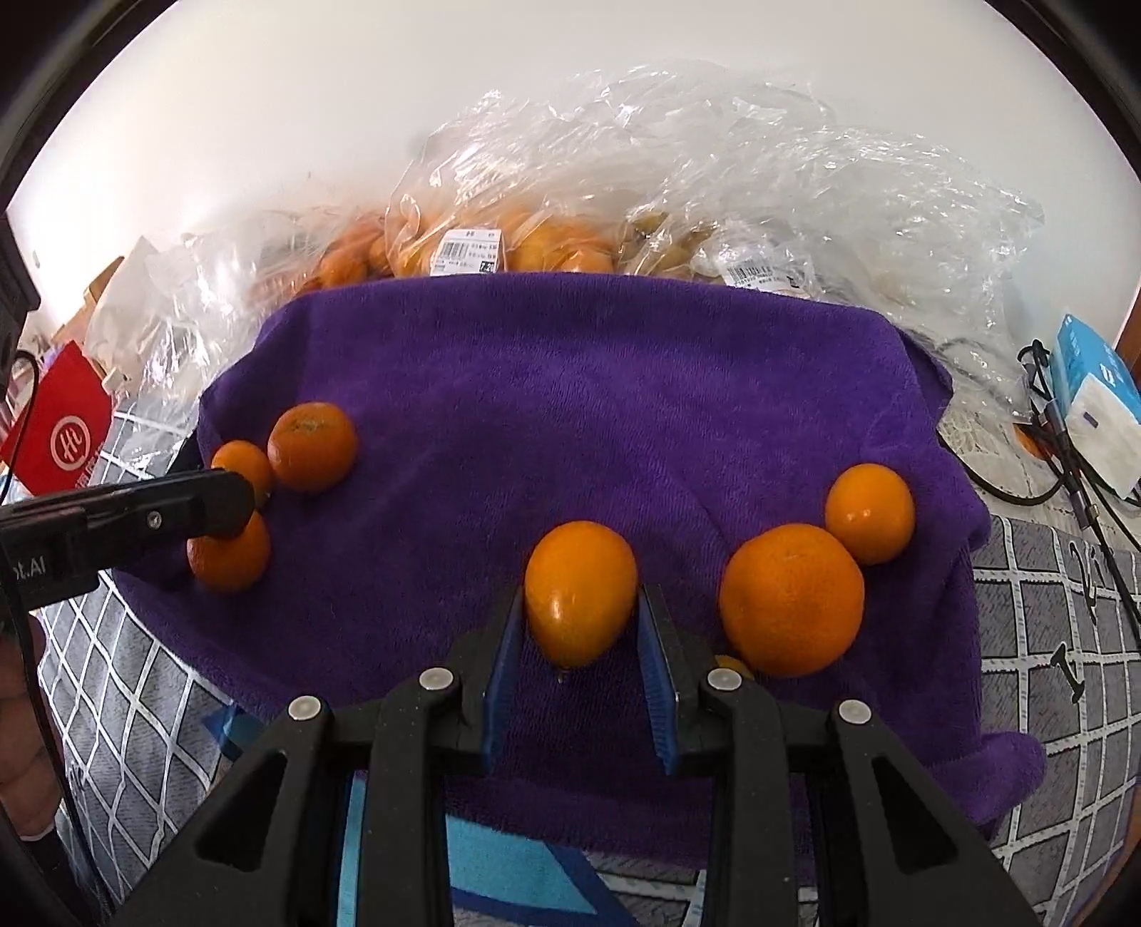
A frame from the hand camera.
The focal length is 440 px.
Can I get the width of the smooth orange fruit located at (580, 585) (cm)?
Just about 3.0 cm.

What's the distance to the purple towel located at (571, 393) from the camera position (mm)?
Its depth is about 187 mm.

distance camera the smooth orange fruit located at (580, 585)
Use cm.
It's roughly 10.8 cm from the lens.

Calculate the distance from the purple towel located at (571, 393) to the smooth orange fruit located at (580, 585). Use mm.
101 mm

